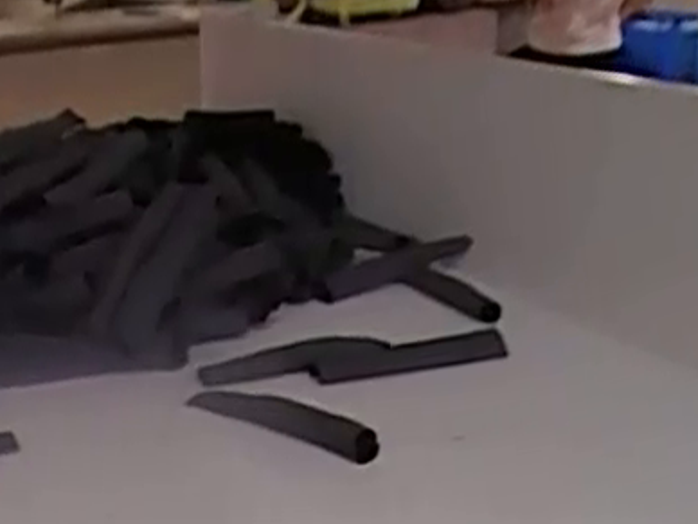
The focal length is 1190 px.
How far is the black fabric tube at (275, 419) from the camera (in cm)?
100.6
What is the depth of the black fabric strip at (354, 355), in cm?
113.7
